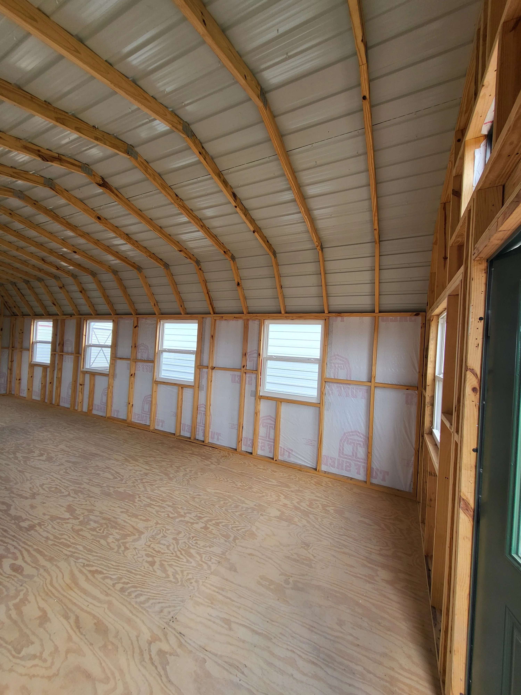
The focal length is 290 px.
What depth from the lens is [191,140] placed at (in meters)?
2.88

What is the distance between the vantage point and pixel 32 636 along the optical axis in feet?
6.28

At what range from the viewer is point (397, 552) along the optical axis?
2986 millimetres

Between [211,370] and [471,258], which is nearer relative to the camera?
[471,258]

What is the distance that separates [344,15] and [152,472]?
5458 mm

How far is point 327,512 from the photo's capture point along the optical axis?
145 inches

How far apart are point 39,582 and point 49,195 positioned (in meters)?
4.83

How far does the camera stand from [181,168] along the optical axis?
11.2ft

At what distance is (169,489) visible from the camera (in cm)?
403

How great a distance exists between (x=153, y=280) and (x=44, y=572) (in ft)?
17.1

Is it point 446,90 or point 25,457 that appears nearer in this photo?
point 446,90

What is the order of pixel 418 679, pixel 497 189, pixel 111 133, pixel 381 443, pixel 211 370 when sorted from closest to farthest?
1. pixel 497 189
2. pixel 418 679
3. pixel 111 133
4. pixel 381 443
5. pixel 211 370

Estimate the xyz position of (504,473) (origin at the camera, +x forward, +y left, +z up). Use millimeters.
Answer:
(1353, -1152, -594)

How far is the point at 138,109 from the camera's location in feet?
9.09

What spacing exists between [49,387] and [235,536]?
340 inches

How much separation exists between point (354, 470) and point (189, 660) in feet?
11.3

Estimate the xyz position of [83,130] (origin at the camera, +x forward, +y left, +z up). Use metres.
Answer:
(2.89, 1.78, 2.19)

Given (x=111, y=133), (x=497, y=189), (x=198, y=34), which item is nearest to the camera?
(x=497, y=189)

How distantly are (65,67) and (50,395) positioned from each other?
9016 millimetres

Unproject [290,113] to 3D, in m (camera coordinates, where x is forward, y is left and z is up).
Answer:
(2.62, -0.27, 2.14)

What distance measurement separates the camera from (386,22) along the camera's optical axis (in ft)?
6.37

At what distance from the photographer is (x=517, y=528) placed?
1.27 meters

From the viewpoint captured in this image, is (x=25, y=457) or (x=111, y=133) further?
(x=25, y=457)
